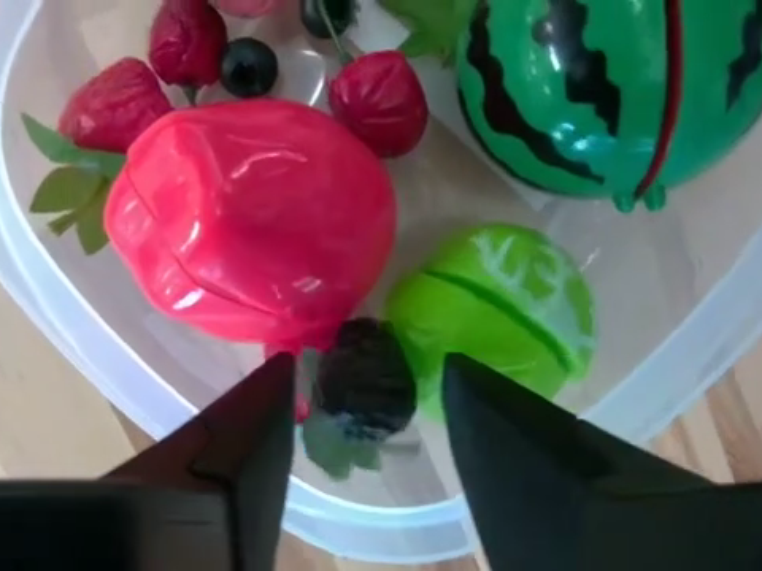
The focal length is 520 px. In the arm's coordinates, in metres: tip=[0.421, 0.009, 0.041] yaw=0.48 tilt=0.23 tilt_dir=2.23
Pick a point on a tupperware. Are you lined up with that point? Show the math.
Tupperware: at (697, 268)
Going straight down, the gripper lands at: (380, 382)
Gap right in the picture ≈ 0.102 m
Gap up in the picture ≈ 0.020 m
Picture right, in the arm's axes = (cos(yaw), sin(yaw)) = (cos(0.48), sin(0.48)) = (0.887, 0.462)
Picture up, in the arm's axes = (-sin(yaw), cos(yaw)) = (-0.462, 0.887)
Move = gap right * picture right + gap up * picture up = 0.102 * (0.887, 0.462) + 0.020 * (-0.462, 0.887) = (0.081, 0.065) m
Target = tip + move = (0.421, 0.009) + (0.081, 0.065) = (0.502, 0.074) m
Distance to move = sqrt(0.081^2 + 0.065^2) = 0.104 m
Lined up (within 0.02 m)? 0.104 >= 0.02, so no
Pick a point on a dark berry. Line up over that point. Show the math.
Dark berry: at (250, 70)
Going straight down, the gripper lands at: (380, 382)
Gap right in the picture ≈ -0.032 m
Gap up in the picture ≈ 0.073 m
Picture right, in the arm's axes = (cos(yaw), sin(yaw)) = (cos(0.48), sin(0.48)) = (0.887, 0.462)
Picture up, in the arm's axes = (-sin(yaw), cos(yaw)) = (-0.462, 0.887)
Move = gap right * picture right + gap up * picture up = -0.032 * (0.887, 0.462) + 0.073 * (-0.462, 0.887) = (-0.062, 0.050) m
Target = tip + move = (0.421, 0.009) + (-0.062, 0.050) = (0.359, 0.059) m
Distance to move = sqrt((-0.062)^2 + 0.050^2) = 0.080 m
Already lined up (within 0.02 m)? 0.080 >= 0.02, so no
